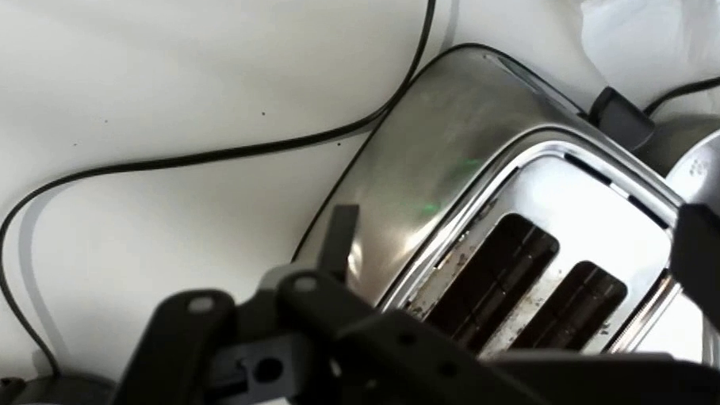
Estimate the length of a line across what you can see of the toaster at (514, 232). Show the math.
Real size: about 21.8 cm
Opposite edges: (369, 136), (652, 324)
Size in the image = sqrt((652 - 369)^2 + (324 - 136)^2) = 340 px
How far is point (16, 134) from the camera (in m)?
0.419
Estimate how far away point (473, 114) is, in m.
0.309
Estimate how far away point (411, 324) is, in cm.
9.5
